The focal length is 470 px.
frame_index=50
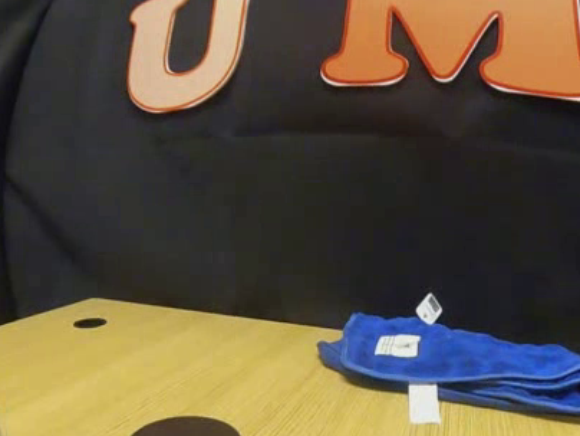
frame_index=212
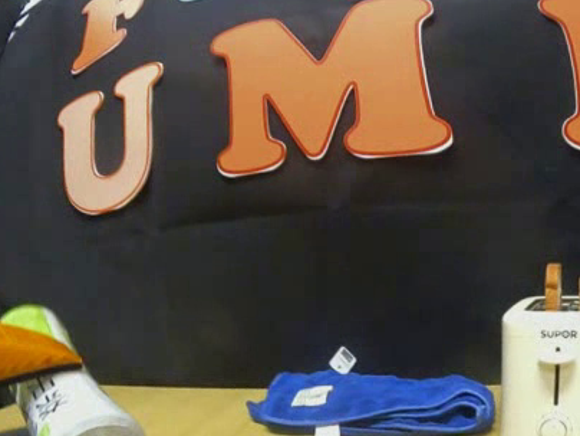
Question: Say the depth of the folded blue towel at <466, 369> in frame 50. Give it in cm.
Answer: 43.1 cm

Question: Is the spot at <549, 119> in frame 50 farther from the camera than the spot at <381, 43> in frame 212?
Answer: Nope

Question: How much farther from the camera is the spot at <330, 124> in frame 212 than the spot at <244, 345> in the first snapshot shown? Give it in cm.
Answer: 10.1 cm

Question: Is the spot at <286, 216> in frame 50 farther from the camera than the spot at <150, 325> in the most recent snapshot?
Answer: Nope

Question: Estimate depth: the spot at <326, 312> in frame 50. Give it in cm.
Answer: 65.2 cm

